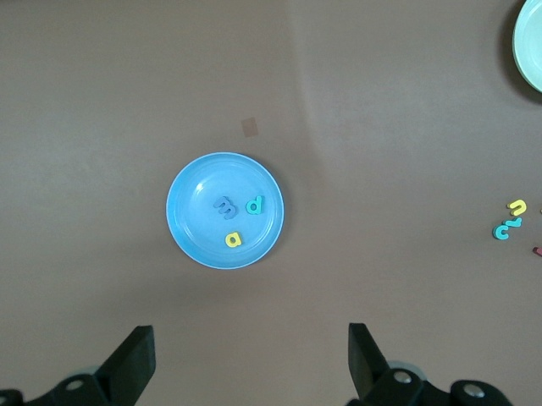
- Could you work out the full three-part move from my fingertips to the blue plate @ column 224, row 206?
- Left by 7.4 cm / up by 2.7 cm / forward by 40.6 cm
